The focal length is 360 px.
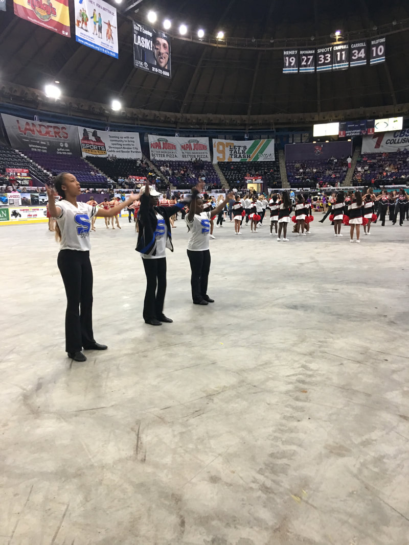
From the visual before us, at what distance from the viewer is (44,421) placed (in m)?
2.51

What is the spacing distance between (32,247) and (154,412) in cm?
1050

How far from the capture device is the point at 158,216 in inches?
176

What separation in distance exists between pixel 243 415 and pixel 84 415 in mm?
1151

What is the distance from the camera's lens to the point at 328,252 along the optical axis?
9.92 m

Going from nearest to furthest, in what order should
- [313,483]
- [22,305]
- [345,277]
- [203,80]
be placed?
[313,483] → [22,305] → [345,277] → [203,80]

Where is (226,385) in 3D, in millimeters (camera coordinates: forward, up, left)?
(2936, -937, -179)

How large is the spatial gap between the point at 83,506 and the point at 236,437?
0.97m

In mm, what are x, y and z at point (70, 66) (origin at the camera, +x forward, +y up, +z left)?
(32688, 18938, 12289)

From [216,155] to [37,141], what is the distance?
798 inches

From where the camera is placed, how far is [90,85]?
35.9 meters

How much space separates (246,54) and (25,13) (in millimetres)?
25582

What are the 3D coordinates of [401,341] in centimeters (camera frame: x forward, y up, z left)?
(378, -73, -210)

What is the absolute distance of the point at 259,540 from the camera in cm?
159

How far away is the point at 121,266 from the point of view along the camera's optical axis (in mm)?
8234

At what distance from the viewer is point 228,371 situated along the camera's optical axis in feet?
10.5

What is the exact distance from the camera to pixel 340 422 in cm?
243

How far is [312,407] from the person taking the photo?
2600 mm

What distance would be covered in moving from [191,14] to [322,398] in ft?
131

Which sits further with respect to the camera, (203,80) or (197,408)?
(203,80)

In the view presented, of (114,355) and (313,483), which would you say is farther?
(114,355)

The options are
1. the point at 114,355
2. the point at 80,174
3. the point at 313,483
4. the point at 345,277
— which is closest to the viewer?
the point at 313,483

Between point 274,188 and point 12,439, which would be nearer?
point 12,439
